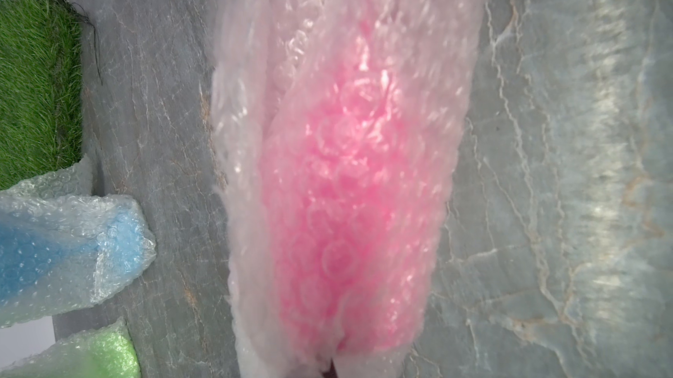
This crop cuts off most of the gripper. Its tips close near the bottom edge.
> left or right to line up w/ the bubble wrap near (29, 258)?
left
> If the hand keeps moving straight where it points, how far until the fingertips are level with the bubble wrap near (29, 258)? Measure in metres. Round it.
0.11
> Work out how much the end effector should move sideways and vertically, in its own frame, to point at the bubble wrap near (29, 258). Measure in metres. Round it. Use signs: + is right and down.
-0.22, 0.03
